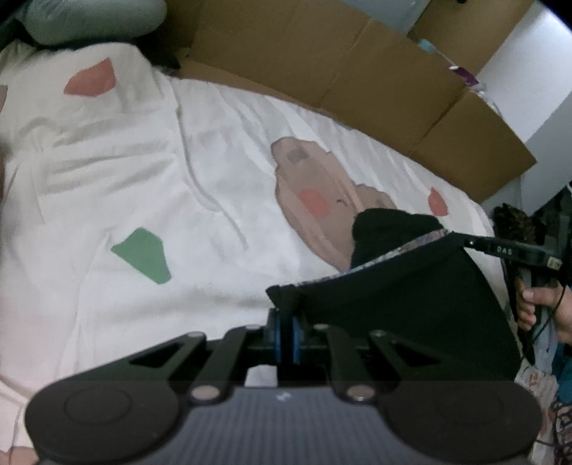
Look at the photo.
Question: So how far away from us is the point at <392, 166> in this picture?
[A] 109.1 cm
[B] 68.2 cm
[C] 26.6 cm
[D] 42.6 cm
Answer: [D] 42.6 cm

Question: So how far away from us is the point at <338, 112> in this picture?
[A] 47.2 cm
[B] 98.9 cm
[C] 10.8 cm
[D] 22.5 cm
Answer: [A] 47.2 cm

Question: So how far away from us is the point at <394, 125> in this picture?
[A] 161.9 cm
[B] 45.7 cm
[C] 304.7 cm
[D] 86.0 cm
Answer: [B] 45.7 cm

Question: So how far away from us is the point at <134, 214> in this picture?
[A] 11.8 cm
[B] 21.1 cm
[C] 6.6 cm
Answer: [B] 21.1 cm

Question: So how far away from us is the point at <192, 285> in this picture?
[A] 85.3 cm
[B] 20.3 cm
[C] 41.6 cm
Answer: [B] 20.3 cm

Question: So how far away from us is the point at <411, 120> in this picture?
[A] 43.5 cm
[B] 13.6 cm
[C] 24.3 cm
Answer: [A] 43.5 cm

